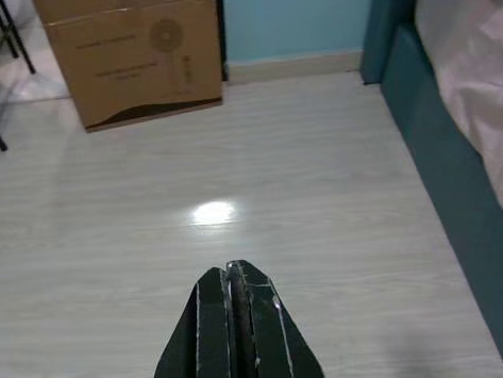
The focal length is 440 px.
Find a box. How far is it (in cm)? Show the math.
Position in the image: (134, 42)
Endpoints: (56, 55), (218, 44)
Apparent span = √((218 − 56)² + (55 − 44)²) = 162 px
Actual span ≈ 40.6 cm
Distance from the camera = focal length × actual span ÷ apparent span = 440 × 40.6 ÷ 162 = 110.3 cm
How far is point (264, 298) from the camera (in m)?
0.087
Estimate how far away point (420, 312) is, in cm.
86.3
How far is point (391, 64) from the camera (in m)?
1.126
